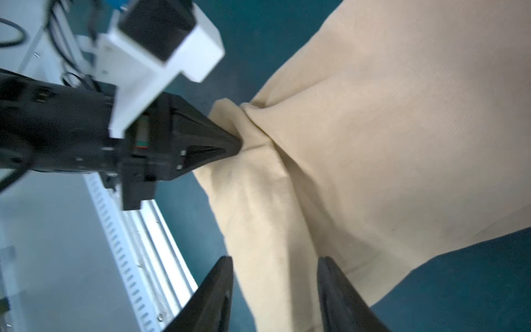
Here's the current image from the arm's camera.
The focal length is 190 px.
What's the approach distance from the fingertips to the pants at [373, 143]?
8.8 centimeters.
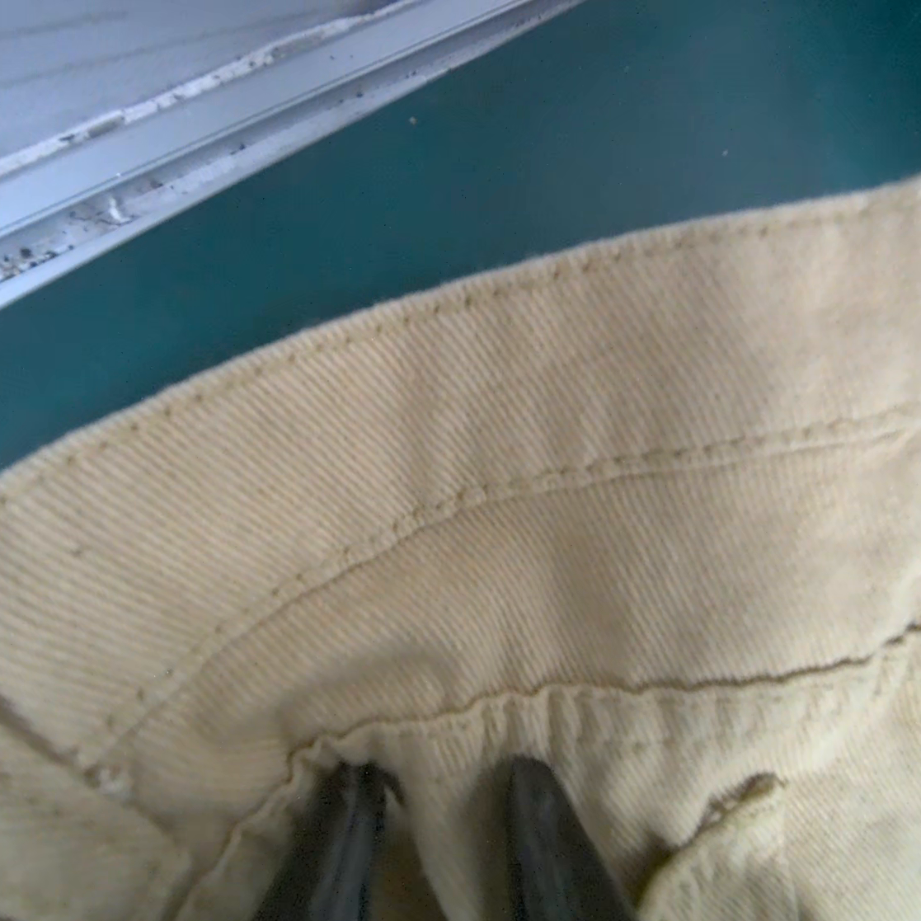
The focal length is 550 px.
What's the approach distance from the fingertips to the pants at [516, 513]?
1.3 centimeters.
